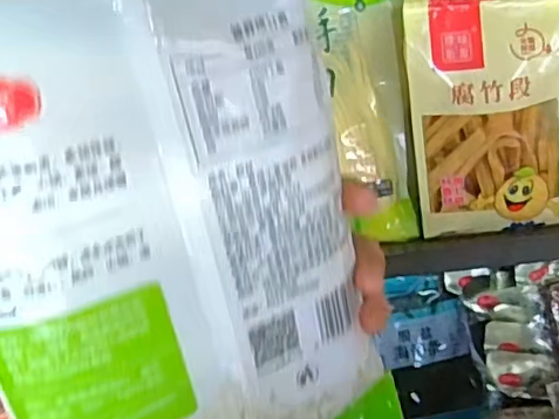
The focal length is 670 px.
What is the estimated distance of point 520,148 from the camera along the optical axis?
494 millimetres

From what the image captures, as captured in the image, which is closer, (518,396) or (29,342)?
(29,342)

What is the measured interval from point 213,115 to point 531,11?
12.96 inches

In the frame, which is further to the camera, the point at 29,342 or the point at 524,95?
the point at 524,95

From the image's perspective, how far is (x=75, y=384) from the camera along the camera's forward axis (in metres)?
0.228

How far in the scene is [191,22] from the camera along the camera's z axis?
0.205 meters

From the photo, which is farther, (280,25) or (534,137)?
(534,137)

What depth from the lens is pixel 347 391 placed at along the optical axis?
280mm

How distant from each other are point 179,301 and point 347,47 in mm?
361

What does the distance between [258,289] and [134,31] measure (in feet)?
0.317

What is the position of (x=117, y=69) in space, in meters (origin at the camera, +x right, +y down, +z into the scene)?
(-0.046, -0.040, 0.200)

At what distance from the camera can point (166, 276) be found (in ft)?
0.741

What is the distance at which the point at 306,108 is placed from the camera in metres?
0.230

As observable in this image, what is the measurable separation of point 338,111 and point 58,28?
1.201 feet

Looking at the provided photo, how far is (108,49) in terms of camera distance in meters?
0.197

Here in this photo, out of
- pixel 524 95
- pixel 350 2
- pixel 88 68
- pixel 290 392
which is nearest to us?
pixel 88 68

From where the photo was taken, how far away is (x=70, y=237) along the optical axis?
8.27 inches

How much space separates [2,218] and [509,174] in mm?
397

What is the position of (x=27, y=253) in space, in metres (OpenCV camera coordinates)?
(-0.072, 0.012, 0.209)

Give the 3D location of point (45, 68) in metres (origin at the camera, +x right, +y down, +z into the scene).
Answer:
(-0.063, -0.039, 0.193)

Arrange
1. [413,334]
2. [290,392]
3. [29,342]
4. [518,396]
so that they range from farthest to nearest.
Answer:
[413,334]
[518,396]
[290,392]
[29,342]

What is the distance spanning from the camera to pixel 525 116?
19.44 inches

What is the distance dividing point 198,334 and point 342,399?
0.077 meters
